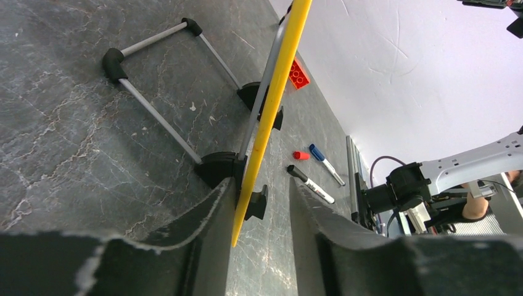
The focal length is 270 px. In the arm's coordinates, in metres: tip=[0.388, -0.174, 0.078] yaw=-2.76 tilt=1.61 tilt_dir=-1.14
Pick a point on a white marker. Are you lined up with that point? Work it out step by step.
White marker: at (293, 171)
Where the gripper would land if lowered vertically: (180, 222)
Error right in the image ≈ 0.152 m
Error up in the image ≈ 0.137 m
Image right, in the arm's axes = (cos(yaw), sin(yaw)) = (cos(-2.76), sin(-2.76)) = (-0.928, -0.372)
Image up, in the arm's axes = (-sin(yaw), cos(yaw)) = (0.372, -0.928)
Move = error right * image right + error up * image up = 0.152 * (-0.928, -0.372) + 0.137 * (0.372, -0.928) = (-0.090, -0.184) m
New position = tip + move = (0.388, -0.174) + (-0.090, -0.184) = (0.298, -0.358) m
Length of the move = sqrt((-0.090)^2 + (-0.184)^2) = 0.205 m
Lined up (within 0.02 m)? 0.205 >= 0.02, so no
